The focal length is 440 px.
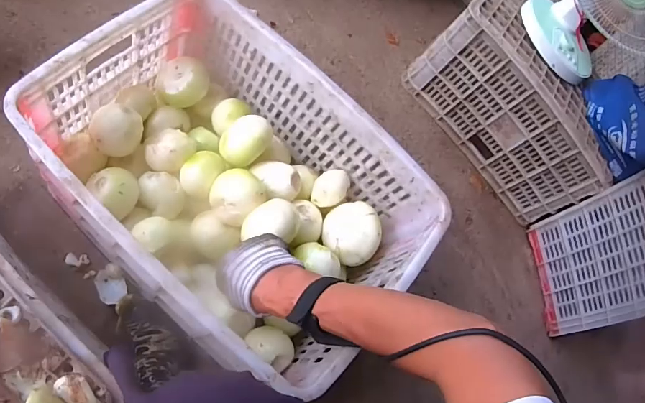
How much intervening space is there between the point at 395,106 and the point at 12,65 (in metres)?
0.850

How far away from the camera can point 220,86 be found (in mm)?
706

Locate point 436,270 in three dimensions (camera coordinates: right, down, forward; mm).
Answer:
(257, 149, 949)

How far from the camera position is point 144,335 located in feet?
1.987

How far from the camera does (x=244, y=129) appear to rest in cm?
62.6

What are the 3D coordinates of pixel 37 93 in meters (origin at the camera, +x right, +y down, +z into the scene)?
(-0.353, -0.140, 0.464)

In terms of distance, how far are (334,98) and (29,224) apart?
1.754 ft

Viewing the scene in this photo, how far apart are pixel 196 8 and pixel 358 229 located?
415mm

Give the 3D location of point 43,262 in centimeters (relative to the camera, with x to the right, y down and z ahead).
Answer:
(-44.3, 10.3, 60.8)

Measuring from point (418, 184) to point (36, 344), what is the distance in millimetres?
519

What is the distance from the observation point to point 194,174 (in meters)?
0.616

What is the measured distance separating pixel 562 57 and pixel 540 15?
4.11 inches

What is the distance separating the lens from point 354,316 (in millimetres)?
405

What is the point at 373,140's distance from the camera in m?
0.618

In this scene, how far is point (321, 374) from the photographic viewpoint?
18.38 inches

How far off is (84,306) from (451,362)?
0.558 metres

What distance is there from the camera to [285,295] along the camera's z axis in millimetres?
490

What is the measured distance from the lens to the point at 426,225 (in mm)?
631
